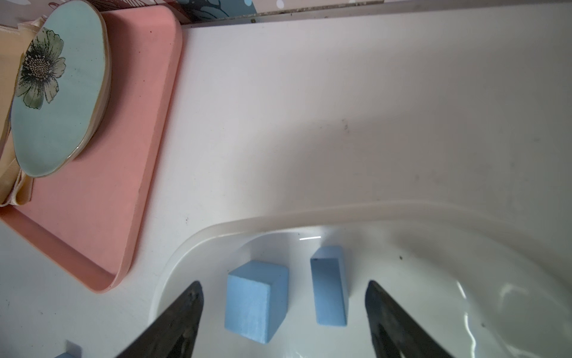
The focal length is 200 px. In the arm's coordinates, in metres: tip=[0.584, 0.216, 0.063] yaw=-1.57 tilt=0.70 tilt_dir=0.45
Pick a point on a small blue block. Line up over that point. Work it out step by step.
Small blue block: at (257, 284)
Going straight down, the gripper lands at: (308, 267)
Error right in the image ~ -0.023 m
Error up in the image ~ -0.004 m
Image right, in the arm's axes = (cos(yaw), sin(yaw)) = (cos(-1.57), sin(-1.57)) = (0.001, -1.000)
Image up, in the arm's axes = (-sin(yaw), cos(yaw)) = (1.000, 0.001)
Move = error right * image right + error up * image up = -0.023 * (0.001, -1.000) + (-0.004) * (1.000, 0.001) = (-0.004, 0.023) m
Goal = tip + move = (0.584, 0.216) + (-0.004, 0.023) = (0.580, 0.239) m
Distance to move = sqrt((-0.004)**2 + 0.023**2) = 0.023 m
Lined up already (within 0.02 m)? 0.023 >= 0.02, so no
